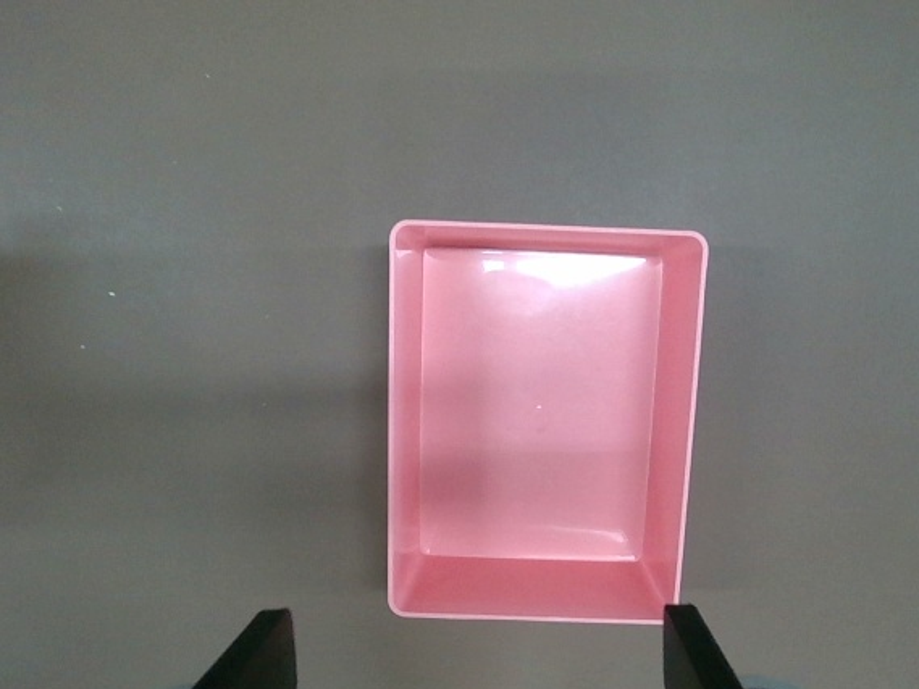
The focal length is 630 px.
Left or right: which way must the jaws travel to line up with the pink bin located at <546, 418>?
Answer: right
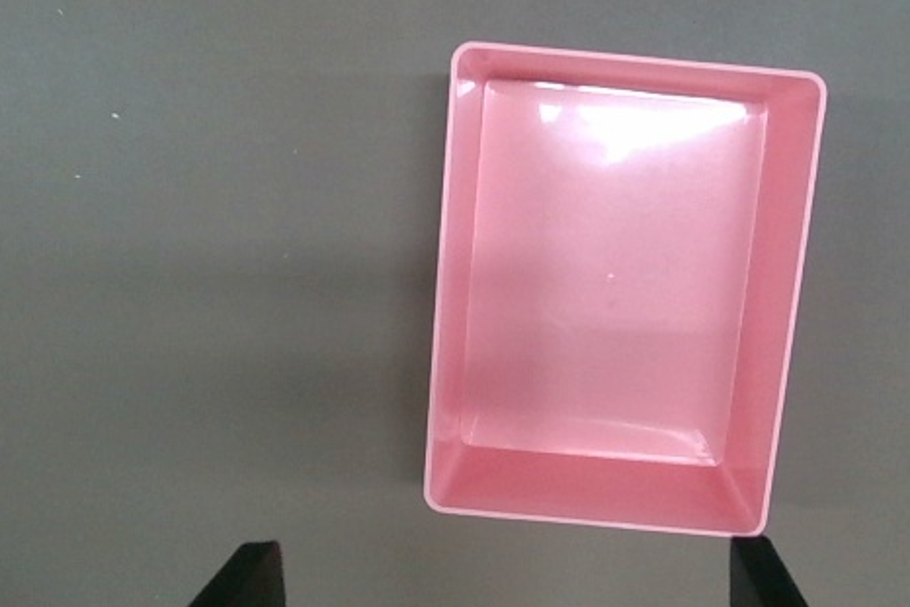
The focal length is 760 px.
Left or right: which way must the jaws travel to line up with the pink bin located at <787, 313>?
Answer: right
